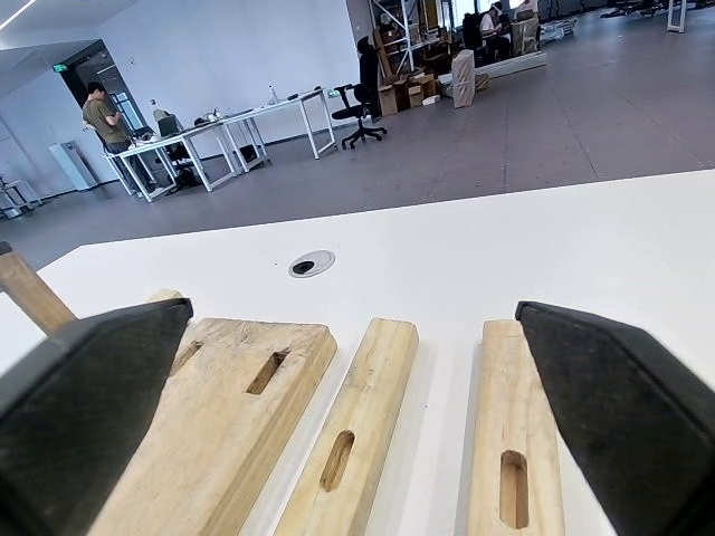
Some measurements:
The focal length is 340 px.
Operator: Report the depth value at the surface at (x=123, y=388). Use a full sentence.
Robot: From where the picture was taken, the surface at (x=123, y=388) is about 65mm away.
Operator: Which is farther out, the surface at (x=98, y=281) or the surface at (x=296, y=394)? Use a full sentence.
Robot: Between the surface at (x=98, y=281) and the surface at (x=296, y=394), the more distant from the lens is the surface at (x=98, y=281).
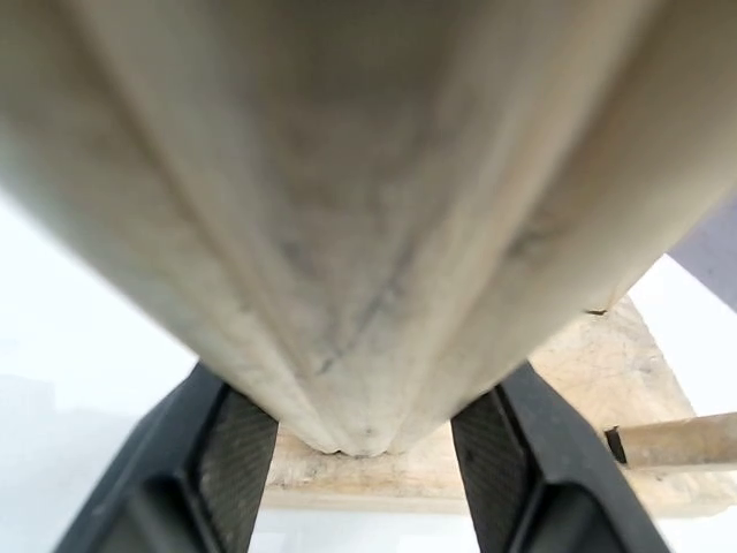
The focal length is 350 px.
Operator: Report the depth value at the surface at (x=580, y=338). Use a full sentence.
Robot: From where the picture was taken, the surface at (x=580, y=338) is about 175mm away.
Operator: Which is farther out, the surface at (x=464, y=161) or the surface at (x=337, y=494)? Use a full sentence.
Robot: Between the surface at (x=464, y=161) and the surface at (x=337, y=494), the more distant from the lens is the surface at (x=337, y=494).
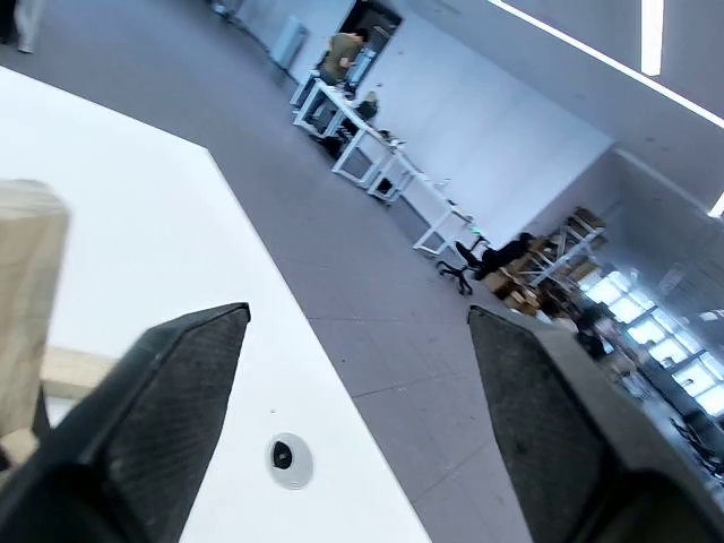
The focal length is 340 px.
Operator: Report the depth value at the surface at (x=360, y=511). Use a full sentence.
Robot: From where the picture was taken, the surface at (x=360, y=511) is about 376mm away.
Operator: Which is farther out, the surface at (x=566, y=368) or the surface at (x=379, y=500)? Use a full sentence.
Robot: Between the surface at (x=566, y=368) and the surface at (x=379, y=500), the more distant from the lens is the surface at (x=379, y=500).
